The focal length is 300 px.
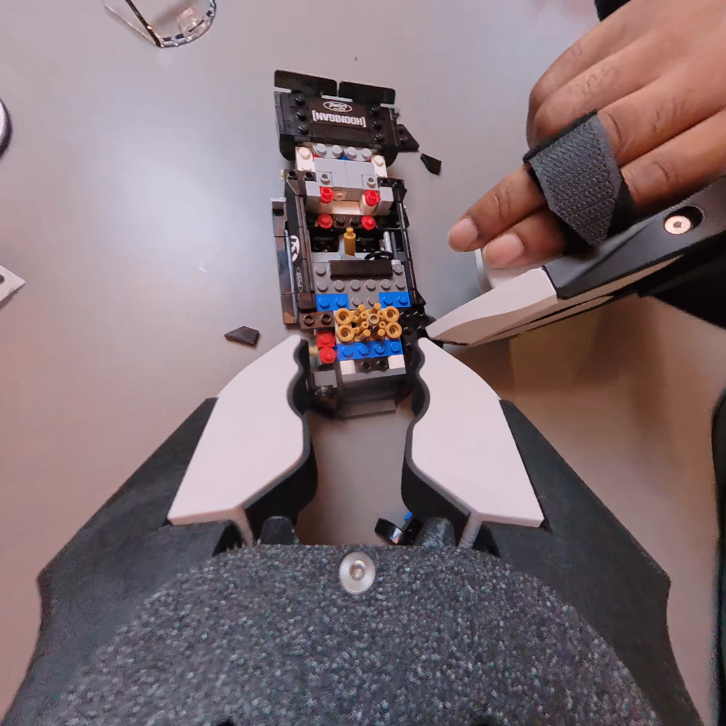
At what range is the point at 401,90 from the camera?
8.10 inches

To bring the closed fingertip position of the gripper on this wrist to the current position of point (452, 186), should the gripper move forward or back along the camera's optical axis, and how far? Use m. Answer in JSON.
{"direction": "forward", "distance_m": 0.062}

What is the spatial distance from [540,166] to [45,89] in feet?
0.75

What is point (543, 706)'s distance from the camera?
0.04 m

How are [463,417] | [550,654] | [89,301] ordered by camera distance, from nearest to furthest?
[550,654] → [463,417] → [89,301]

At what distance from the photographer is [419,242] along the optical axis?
192mm

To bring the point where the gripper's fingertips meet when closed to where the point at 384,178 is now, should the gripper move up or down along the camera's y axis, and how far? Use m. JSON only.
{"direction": "up", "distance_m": 0.087}

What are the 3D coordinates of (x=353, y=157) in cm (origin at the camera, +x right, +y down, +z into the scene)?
(-0.5, -10.7, 15.8)

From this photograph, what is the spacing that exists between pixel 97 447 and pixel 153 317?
0.06 m

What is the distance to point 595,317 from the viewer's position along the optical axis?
0.727 feet

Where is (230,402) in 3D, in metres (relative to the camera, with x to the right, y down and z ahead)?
(-0.038, 0.011, 0.089)

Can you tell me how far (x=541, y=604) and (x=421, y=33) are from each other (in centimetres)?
32.3

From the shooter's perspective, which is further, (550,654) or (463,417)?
(463,417)

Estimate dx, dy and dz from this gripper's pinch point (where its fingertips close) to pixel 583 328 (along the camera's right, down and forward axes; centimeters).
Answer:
(15.9, -1.6, 7.4)

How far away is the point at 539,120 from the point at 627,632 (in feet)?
0.53

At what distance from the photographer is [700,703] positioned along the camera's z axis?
7.69 inches

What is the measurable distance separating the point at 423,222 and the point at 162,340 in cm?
16.4

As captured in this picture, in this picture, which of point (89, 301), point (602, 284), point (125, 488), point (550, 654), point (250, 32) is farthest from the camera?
point (250, 32)

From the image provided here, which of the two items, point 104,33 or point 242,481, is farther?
point 104,33

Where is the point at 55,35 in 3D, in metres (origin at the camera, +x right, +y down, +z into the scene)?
(-0.154, -0.164, 0.152)

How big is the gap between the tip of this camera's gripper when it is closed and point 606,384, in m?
0.19

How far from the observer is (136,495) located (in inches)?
2.49

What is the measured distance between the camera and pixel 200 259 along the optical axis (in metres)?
0.15

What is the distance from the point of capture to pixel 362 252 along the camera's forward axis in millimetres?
163

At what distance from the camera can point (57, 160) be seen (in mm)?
144

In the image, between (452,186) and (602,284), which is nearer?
(602,284)
